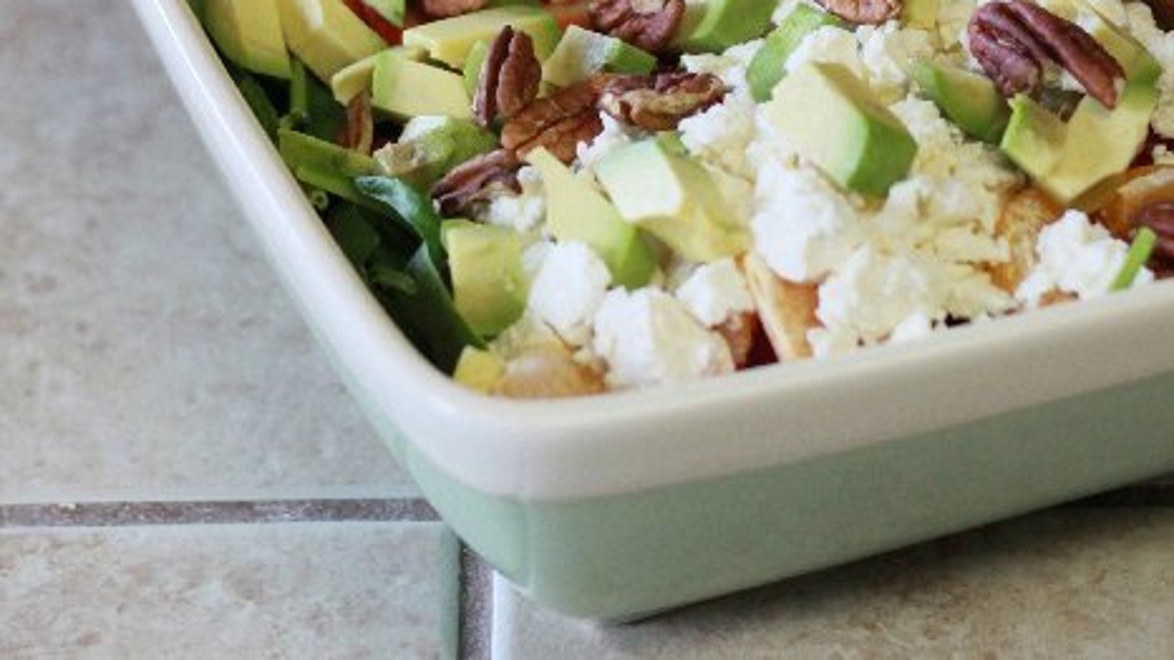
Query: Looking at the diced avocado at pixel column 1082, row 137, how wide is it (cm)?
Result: 1.7
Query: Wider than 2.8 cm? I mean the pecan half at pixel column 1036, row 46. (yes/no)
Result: No
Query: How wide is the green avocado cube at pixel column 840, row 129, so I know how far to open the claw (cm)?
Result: 1.4
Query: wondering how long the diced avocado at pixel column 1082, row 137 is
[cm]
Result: 2.4
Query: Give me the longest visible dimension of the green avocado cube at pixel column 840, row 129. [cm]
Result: 2.3
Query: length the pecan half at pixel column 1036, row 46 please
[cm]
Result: 2.5
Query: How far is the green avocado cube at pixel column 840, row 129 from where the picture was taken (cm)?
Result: 53.3
